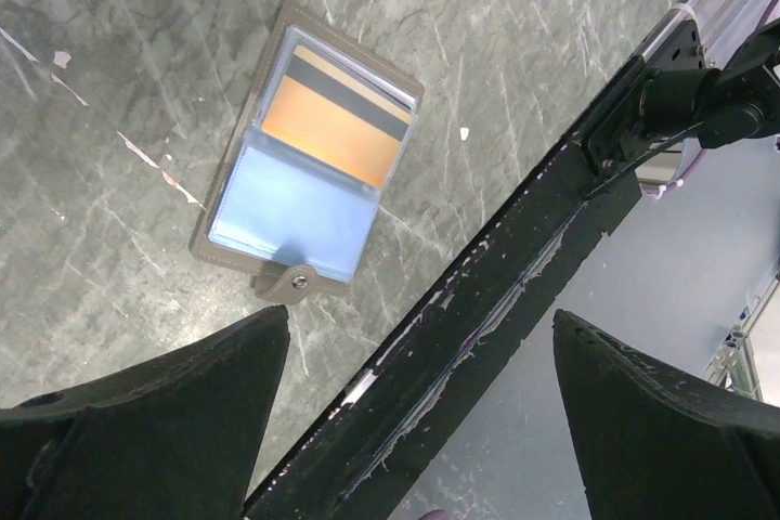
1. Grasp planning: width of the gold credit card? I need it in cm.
Looks like 5.5 centimeters.
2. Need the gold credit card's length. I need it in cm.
It's 8.4 centimeters long.
